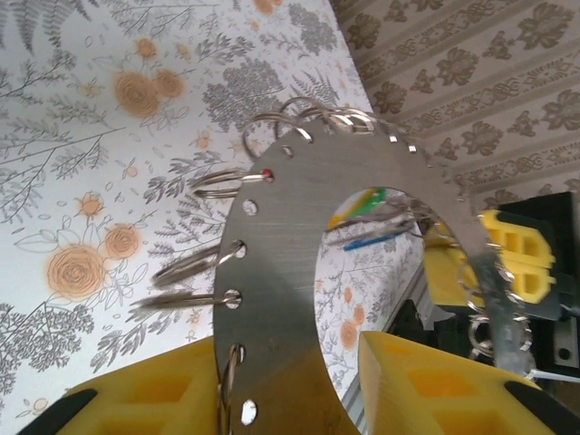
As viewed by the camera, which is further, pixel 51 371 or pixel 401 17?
pixel 401 17

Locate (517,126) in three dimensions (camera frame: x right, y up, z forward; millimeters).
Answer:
(404, 165, 630)

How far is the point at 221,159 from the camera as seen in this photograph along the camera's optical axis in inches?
15.67

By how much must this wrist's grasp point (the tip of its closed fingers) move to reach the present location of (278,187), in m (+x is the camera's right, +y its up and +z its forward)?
(-0.006, 0.043, 0.001)

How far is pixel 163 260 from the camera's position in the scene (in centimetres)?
32.4

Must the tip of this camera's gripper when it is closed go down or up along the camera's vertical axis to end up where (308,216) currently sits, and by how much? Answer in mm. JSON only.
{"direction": "up", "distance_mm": 35}

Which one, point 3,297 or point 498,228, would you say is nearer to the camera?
point 498,228

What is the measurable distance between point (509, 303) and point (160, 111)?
13.21 inches

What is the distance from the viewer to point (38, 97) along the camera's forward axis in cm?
27.5

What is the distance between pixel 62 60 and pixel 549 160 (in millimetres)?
733

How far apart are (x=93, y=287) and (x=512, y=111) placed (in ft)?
2.280

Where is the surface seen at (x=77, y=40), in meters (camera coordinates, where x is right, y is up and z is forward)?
(-0.189, 0.156, 0.306)

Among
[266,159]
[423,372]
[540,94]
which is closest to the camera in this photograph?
[423,372]

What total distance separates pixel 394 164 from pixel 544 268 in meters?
0.116

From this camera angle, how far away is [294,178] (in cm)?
9.9

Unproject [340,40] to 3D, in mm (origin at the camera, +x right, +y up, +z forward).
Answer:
(90, 338, 667)

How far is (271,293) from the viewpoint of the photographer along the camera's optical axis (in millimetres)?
85

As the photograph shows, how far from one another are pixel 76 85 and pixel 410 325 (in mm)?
584

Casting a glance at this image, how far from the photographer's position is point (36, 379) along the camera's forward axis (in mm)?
239

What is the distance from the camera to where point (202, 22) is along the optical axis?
0.418 metres

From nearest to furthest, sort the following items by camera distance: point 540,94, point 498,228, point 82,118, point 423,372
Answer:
point 423,372 → point 498,228 → point 82,118 → point 540,94

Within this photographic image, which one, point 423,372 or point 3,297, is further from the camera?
point 3,297

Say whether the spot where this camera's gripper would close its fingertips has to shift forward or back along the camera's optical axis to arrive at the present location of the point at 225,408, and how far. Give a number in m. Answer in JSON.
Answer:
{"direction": "back", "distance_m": 0.022}

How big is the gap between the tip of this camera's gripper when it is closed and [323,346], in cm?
39.1

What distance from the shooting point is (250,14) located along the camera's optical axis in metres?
0.487

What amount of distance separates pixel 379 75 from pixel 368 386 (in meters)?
0.739

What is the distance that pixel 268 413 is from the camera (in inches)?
2.96
